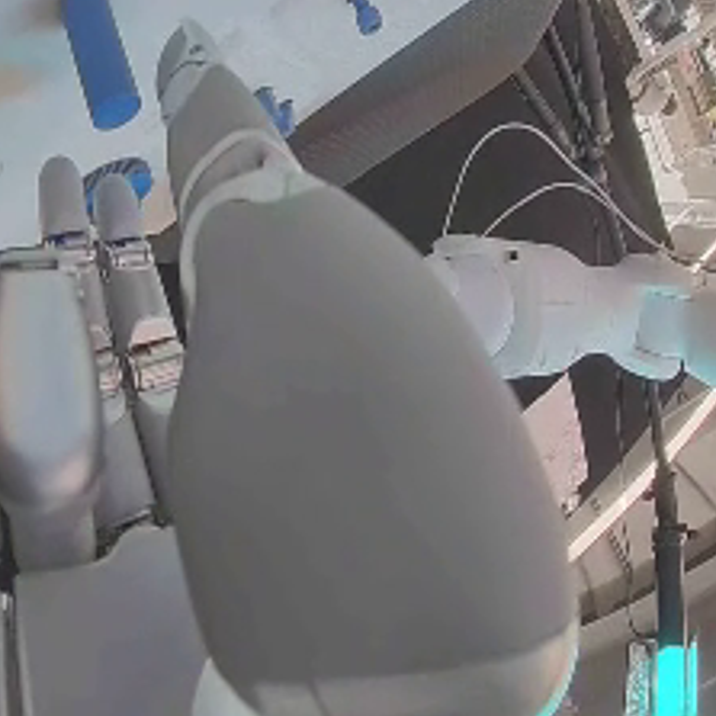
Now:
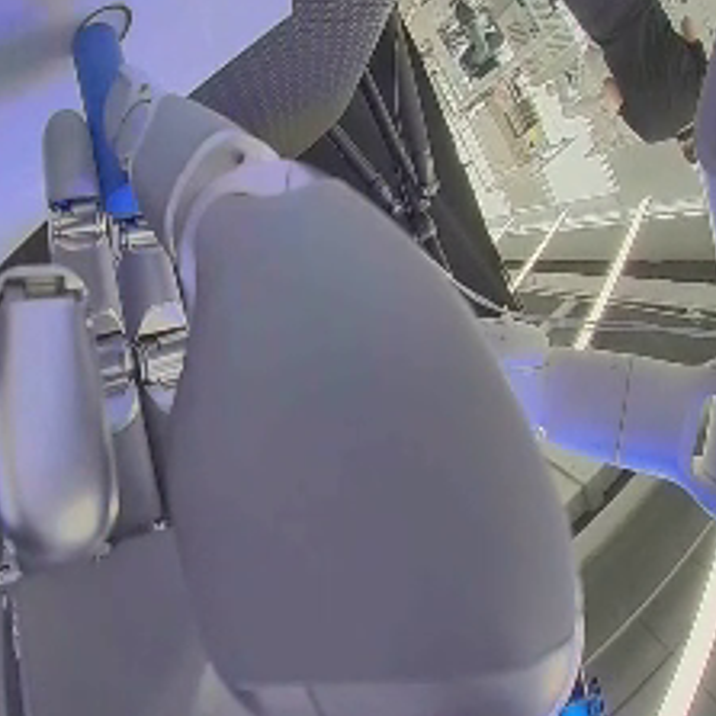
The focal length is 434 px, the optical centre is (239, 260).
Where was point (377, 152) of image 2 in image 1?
[556, 99]
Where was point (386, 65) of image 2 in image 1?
[572, 16]
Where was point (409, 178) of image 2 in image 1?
[585, 126]
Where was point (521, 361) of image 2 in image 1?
[673, 288]
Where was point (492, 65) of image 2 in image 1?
[678, 30]
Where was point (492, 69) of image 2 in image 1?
[678, 34]
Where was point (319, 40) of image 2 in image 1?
out of view
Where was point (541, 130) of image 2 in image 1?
out of view
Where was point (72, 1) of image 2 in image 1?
out of view
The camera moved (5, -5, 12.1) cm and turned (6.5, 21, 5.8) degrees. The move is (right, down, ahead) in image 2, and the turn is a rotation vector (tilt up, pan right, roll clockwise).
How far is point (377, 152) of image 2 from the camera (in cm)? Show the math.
Same point in image 1: (556, 99)
Lens distortion: too large to triangulate
Depth by eye ≈ 70.9 cm
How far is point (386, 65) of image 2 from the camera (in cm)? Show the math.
Same point in image 1: (572, 16)
Lens distortion: too large to triangulate
Depth by eye ≈ 64.9 cm
